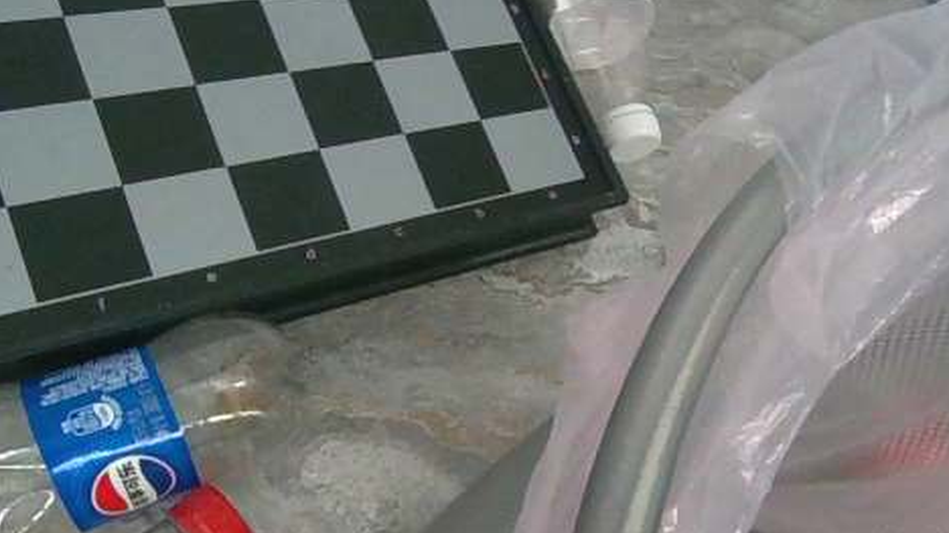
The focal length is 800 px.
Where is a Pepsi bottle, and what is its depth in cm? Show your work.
Location: (23, 467)
Opposite edges: (69, 366), (117, 519)
Size in pixels = √((117 - 69)² + (519 - 366)²) = 160 px
Actual size ≈ 5.5 cm
Depth = focal length × actual size / size in pixels = 800 × 5.5 / 160 = 27.5 cm
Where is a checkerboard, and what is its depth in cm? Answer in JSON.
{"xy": [163, 128], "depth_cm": 32.2}
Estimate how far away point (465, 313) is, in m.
0.39
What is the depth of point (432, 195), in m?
0.36
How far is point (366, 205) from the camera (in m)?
0.34
